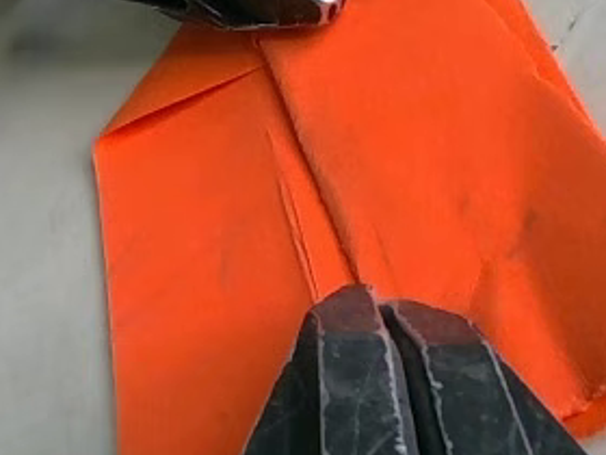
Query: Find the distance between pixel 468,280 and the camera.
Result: Roughly 109 mm from the viewpoint.
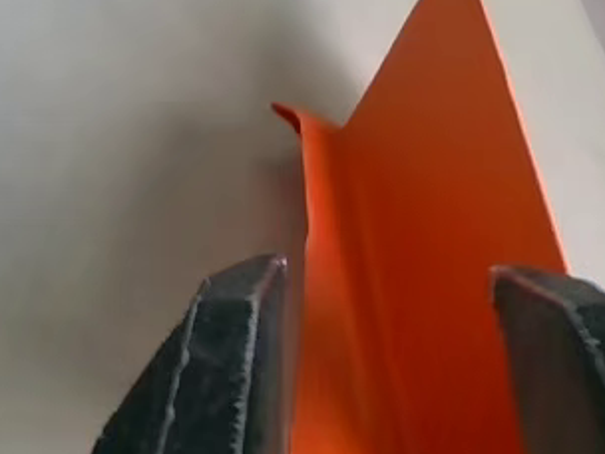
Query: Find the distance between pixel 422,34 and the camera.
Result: Roughly 159 mm from the viewpoint.
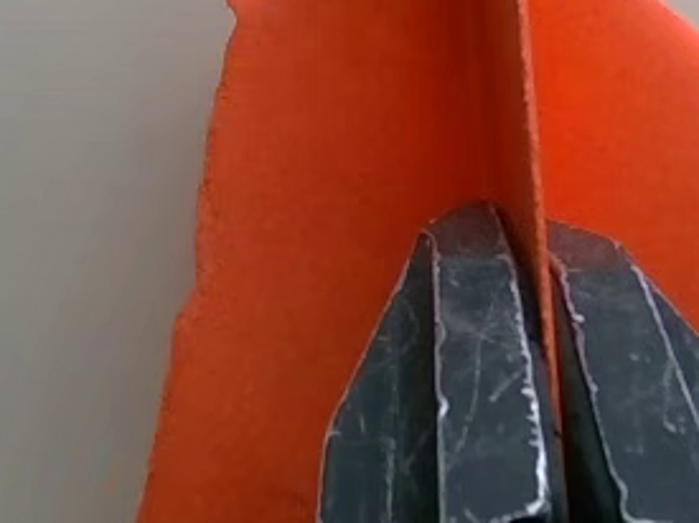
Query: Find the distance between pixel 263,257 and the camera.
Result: Roughly 106 mm from the viewpoint.
